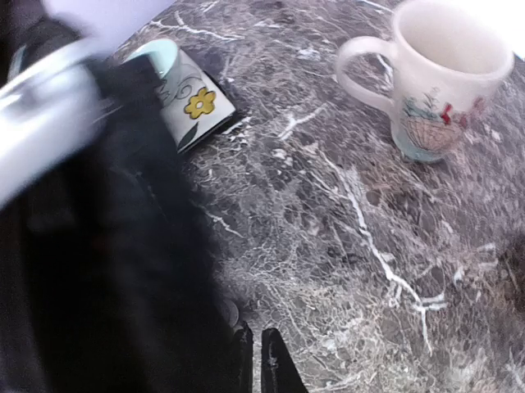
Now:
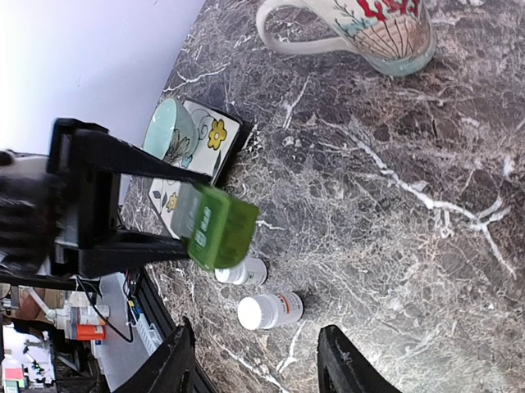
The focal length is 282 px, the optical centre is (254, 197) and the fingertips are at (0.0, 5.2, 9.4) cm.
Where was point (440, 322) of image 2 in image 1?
[362, 370]
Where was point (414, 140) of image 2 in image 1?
[398, 217]
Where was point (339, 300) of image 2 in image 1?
[278, 324]
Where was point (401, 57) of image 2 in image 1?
[426, 149]
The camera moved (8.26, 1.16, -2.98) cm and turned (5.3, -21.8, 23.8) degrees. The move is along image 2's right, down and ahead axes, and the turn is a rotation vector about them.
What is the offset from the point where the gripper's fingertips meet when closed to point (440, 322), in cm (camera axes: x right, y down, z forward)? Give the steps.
In image 1: (362, 370)
Lens distortion: too large to triangulate
Depth by eye ≈ 16.2 cm
Right of the camera ≈ 13.7 cm
Down from the camera ≈ 9.3 cm
From the fingertips = (right, down, depth) - fingertips = (13.7, 9.3, 16.2) - (0.0, 5.2, 9.4) = (13.7, 4.1, 6.8) cm
Is that point where the fingertips would close? no
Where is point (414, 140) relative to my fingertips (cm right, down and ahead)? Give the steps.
In image 1: (398, 217)
Lens distortion: large, but it has little effect on this depth
Without the rotation = (398, 217) rotated by (-5.3, 21.8, -23.8) degrees = (573, 146)
Parallax in x = 573 - 414 = 159 px
Pixels from centre = 573 - 254 = 319 px
Depth = (focal length * move right - pixels from centre * move ahead) / parallax = (282 * 8.26 - 319 * (-2.98)) / 159 = (2329.32 - (-950.62)) / 159 = 3279.94 / 159 = 20.6 cm
Right of the camera ≈ 13.4 cm
Down from the camera ≈ -4.8 cm
From the fingertips = (right, down, depth) - fingertips = (13.4, -4.8, 20.6) - (0.0, 5.2, 9.4) = (13.4, -10.0, 11.2) cm
Is that point where the fingertips would close? no
